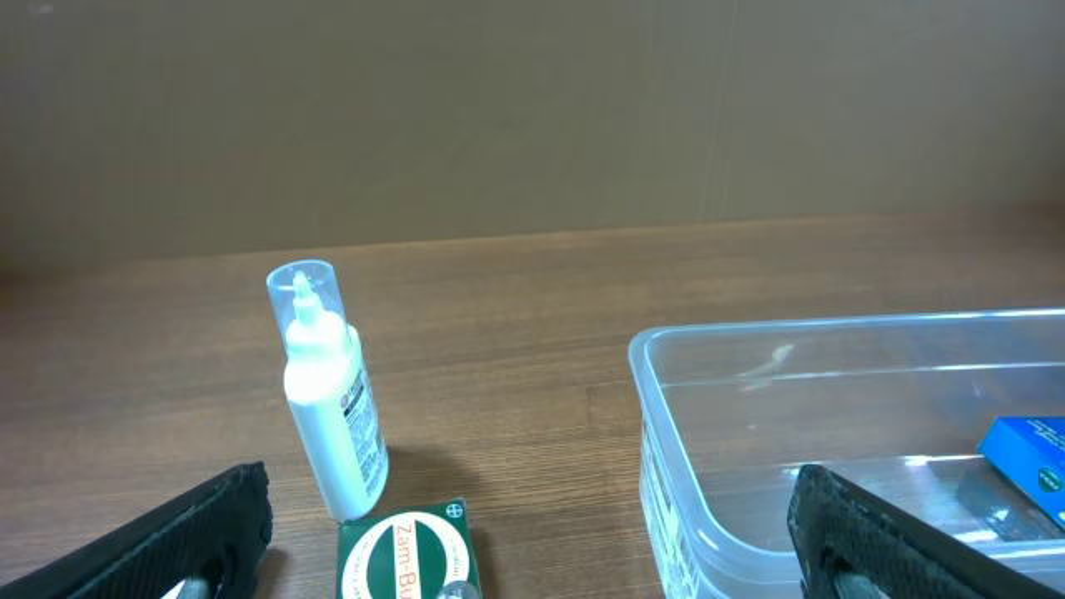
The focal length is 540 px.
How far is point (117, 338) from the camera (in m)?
0.46
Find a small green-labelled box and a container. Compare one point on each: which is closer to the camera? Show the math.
Small green-labelled box: at (408, 558), depth ~ 24.1 cm
Container: at (871, 396), depth ~ 30.2 cm
Comparison: 24.1 < 30.2
Closer: small green-labelled box
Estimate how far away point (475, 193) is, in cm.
59.2
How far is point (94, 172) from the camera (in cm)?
53.8
